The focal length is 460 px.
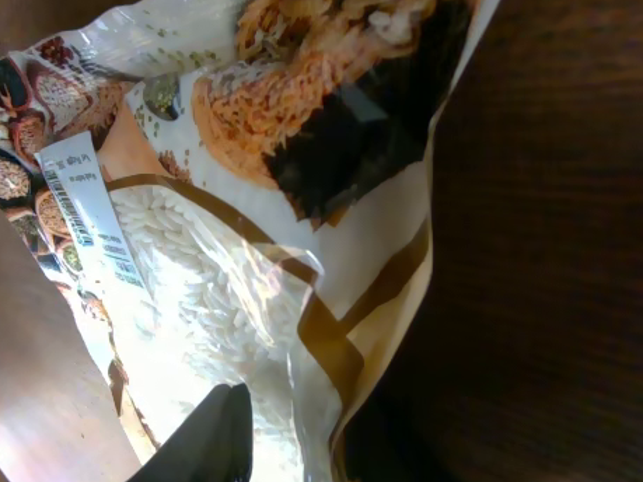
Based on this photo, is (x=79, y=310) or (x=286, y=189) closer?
(x=286, y=189)

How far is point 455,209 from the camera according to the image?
0.072 meters

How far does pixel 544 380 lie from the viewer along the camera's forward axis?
0.236ft

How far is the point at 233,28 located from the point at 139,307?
0.071m

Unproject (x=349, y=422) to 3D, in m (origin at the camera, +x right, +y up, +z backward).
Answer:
(0.005, -0.031, -0.078)

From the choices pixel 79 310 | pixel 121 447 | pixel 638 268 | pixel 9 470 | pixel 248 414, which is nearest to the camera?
pixel 638 268

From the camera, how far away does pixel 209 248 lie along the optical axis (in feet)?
0.275

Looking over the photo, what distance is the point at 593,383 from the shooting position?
0.221 ft

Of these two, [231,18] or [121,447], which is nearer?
[231,18]

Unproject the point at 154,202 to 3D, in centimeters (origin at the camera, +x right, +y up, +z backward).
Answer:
(-3.3, 0.8, -8.7)

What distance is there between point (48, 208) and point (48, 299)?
12.6 cm

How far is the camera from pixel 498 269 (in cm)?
7.1

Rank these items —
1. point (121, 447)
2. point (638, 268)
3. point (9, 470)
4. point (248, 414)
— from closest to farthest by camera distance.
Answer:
point (638, 268) < point (248, 414) < point (121, 447) < point (9, 470)

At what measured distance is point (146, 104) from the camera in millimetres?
81

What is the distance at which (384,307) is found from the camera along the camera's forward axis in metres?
0.070

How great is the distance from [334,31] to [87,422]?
0.264 m

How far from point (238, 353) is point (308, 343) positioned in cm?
2.4

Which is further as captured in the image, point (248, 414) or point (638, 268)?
point (248, 414)

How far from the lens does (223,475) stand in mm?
73

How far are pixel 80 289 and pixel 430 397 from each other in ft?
0.349

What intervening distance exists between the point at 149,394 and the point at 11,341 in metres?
0.249

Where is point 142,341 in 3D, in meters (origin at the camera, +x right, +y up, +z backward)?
(-0.047, -0.026, -0.117)

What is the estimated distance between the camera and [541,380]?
0.236 ft
